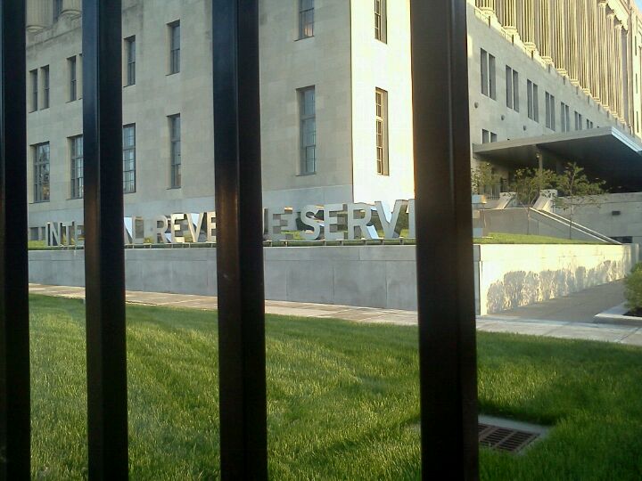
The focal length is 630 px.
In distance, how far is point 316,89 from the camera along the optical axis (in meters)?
23.8

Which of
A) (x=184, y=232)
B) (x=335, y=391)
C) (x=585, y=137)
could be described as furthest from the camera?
(x=585, y=137)

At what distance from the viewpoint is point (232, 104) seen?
1550 millimetres

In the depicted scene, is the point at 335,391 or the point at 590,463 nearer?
the point at 590,463

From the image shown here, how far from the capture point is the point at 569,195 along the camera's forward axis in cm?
3066

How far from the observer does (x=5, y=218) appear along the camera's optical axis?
2.32 m

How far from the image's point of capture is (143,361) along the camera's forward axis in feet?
22.4

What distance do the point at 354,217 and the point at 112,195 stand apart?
1479 cm

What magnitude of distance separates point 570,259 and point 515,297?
17.8 ft

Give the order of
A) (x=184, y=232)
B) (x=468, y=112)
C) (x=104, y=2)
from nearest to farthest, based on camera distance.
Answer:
1. (x=468, y=112)
2. (x=104, y=2)
3. (x=184, y=232)

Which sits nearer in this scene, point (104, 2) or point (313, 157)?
point (104, 2)

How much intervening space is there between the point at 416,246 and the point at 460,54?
0.39m

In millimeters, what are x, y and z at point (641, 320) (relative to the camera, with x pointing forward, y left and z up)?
(10844, -5539, -1379)

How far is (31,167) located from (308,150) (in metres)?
19.8

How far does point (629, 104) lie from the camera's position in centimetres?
7312

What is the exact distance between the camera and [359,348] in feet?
25.6

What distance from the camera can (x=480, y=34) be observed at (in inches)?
1294

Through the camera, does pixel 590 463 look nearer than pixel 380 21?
Yes

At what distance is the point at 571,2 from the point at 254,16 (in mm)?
57981

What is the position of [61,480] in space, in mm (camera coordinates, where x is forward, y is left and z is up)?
(3516, 1451, -1346)

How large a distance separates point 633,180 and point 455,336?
53246mm

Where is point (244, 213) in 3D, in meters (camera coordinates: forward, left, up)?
(1.54, 0.19, 0.07)

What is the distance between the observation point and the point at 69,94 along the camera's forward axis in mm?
33750
